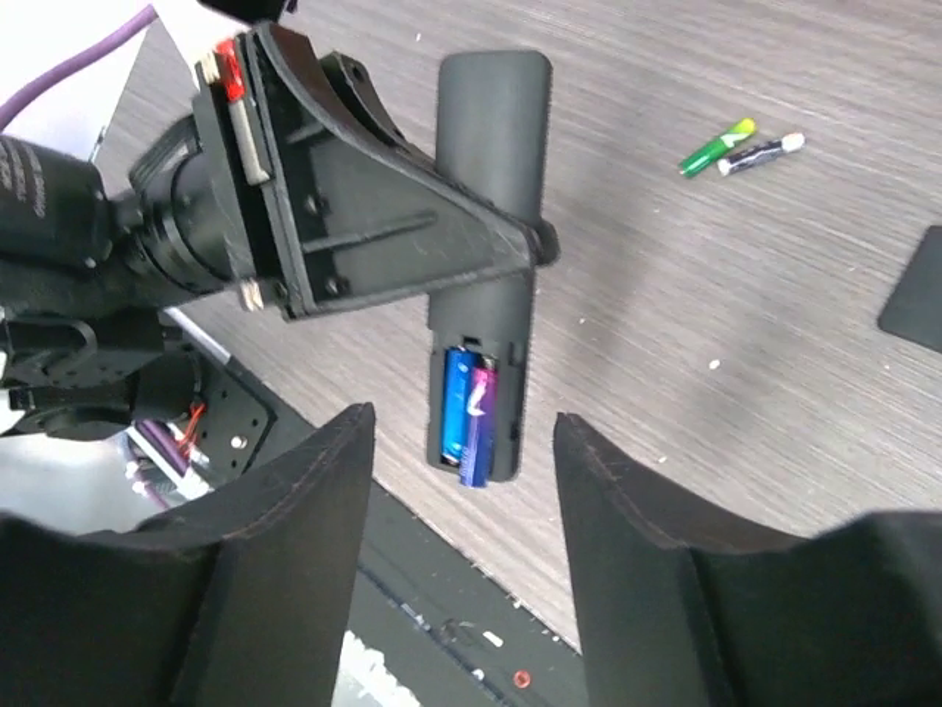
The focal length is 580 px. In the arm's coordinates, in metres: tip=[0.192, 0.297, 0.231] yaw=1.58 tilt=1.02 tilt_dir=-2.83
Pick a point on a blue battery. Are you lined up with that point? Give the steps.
Blue battery: at (459, 361)
Going straight down, the gripper lands at: (624, 409)
Offset right in the picture: about -0.027 m
Offset up in the picture: about 0.019 m
Picture right, in the arm's axes = (cos(yaw), sin(yaw)) = (cos(1.58), sin(1.58)) = (-0.009, 1.000)
Picture up, in the arm's axes = (-sin(yaw), cos(yaw)) = (-1.000, -0.009)
Move = offset right * picture right + offset up * picture up = -0.027 * (-0.009, 1.000) + 0.019 * (-1.000, -0.009) = (-0.019, -0.027) m
Goal = tip + move = (0.192, 0.297) + (-0.019, -0.027) = (0.173, 0.270) m
Length of the move = sqrt((-0.019)^2 + (-0.027)^2) = 0.033 m
Lined up (within 0.02 m)? 0.033 >= 0.02, so no
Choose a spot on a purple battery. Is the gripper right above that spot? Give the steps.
Purple battery: at (482, 401)
Going straight down, the gripper lands at: (624, 409)
Offset right in the picture: about -0.019 m
Offset up in the picture: about 0.005 m
Picture right, in the arm's axes = (cos(yaw), sin(yaw)) = (cos(1.58), sin(1.58)) = (-0.009, 1.000)
Picture up, in the arm's axes = (-sin(yaw), cos(yaw)) = (-1.000, -0.009)
Move = offset right * picture right + offset up * picture up = -0.019 * (-0.009, 1.000) + 0.005 * (-1.000, -0.009) = (-0.005, -0.019) m
Goal = tip + move = (0.192, 0.297) + (-0.005, -0.019) = (0.187, 0.278) m
Length of the move = sqrt((-0.005)^2 + (-0.019)^2) = 0.01965 m
Lined up (within 0.02 m)? 0.01965 < 0.02, so yes
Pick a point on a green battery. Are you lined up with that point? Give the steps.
Green battery: at (744, 128)
Going straight down, the gripper lands at: (624, 409)
Offset right in the picture: about 0.069 m
Offset up in the picture: about 0.153 m
Picture right, in the arm's axes = (cos(yaw), sin(yaw)) = (cos(1.58), sin(1.58)) = (-0.009, 1.000)
Picture up, in the arm's axes = (-sin(yaw), cos(yaw)) = (-1.000, -0.009)
Move = offset right * picture right + offset up * picture up = 0.069 * (-0.009, 1.000) + 0.153 * (-1.000, -0.009) = (-0.154, 0.068) m
Goal = tip + move = (0.192, 0.297) + (-0.154, 0.068) = (0.038, 0.365) m
Length of the move = sqrt((-0.154)^2 + 0.068^2) = 0.168 m
Lined up (within 0.02 m)? 0.168 >= 0.02, so no
